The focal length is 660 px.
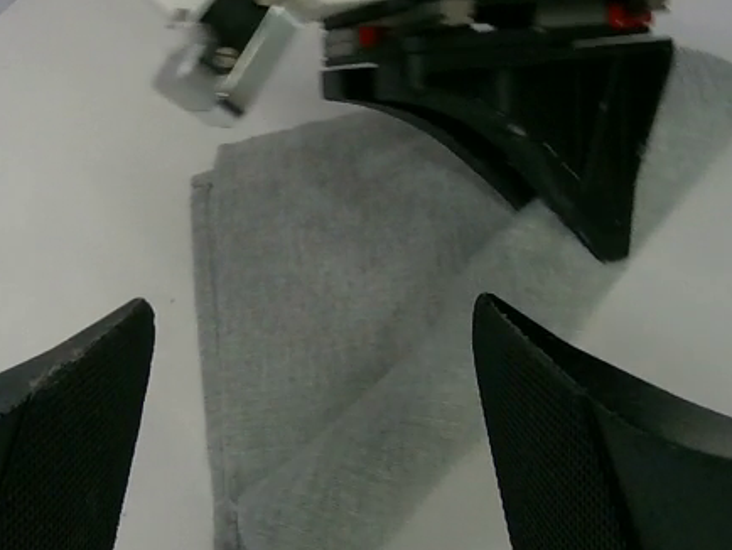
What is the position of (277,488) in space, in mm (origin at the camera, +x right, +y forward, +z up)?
(-34, 258, -82)

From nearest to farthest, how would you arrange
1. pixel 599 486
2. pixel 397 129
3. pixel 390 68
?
1. pixel 599 486
2. pixel 390 68
3. pixel 397 129

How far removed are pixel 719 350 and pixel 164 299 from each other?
23.8cm

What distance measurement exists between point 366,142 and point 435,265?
8.2 cm

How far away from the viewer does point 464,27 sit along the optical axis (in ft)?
0.605

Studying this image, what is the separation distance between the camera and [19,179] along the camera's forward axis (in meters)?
0.395

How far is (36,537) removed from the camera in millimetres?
88

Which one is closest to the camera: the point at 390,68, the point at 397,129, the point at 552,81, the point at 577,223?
the point at 390,68

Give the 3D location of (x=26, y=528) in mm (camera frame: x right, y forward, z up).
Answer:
(-44, 85, -33)

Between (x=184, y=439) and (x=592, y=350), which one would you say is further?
(x=184, y=439)

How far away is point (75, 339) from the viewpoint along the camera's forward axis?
0.380 ft

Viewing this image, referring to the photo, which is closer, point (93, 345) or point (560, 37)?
point (93, 345)

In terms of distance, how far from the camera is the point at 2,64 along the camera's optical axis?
0.464m

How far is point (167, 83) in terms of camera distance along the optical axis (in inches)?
6.78

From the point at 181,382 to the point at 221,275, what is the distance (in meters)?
0.054

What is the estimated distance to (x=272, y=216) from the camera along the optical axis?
1.077ft

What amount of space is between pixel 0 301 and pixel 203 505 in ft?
0.578

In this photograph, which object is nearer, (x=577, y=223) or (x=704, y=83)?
(x=577, y=223)

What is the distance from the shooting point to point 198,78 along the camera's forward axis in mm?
168

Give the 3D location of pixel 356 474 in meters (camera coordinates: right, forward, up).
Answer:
(-0.004, 0.253, -0.074)

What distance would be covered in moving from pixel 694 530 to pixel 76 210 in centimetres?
36.6

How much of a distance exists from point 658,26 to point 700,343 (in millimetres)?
162

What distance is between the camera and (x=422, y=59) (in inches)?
7.08
